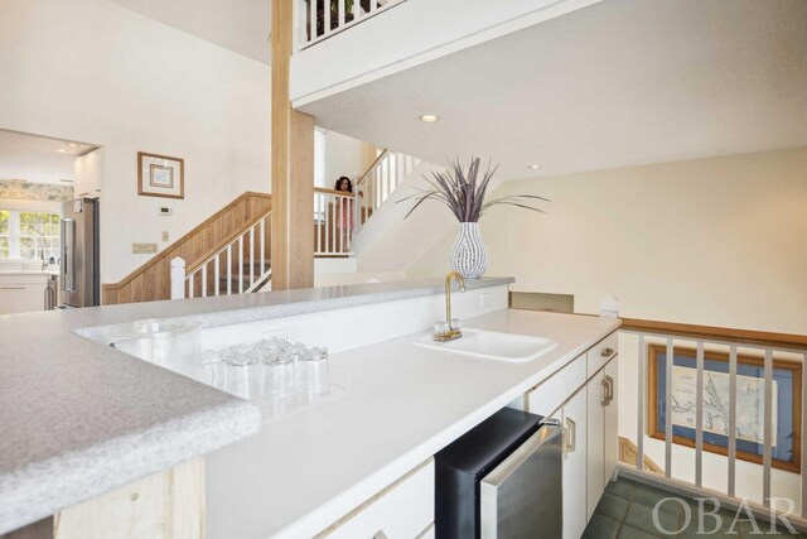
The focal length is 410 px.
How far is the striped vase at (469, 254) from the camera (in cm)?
229.5
